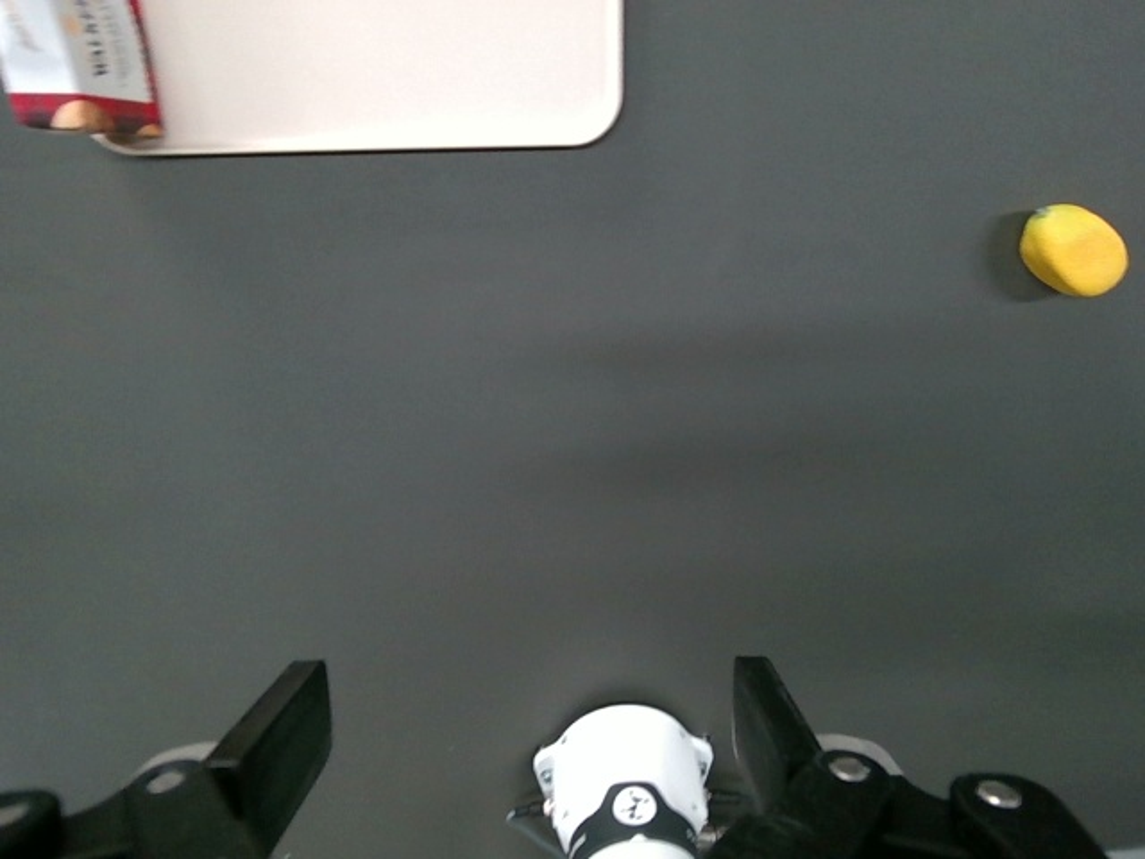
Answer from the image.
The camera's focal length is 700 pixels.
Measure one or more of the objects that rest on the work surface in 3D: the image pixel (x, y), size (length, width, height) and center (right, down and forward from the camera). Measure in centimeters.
1. yellow lemon: [1074, 251], [6.4, 6.1, 3.6], [38.2, -13.9, 53.0] cm

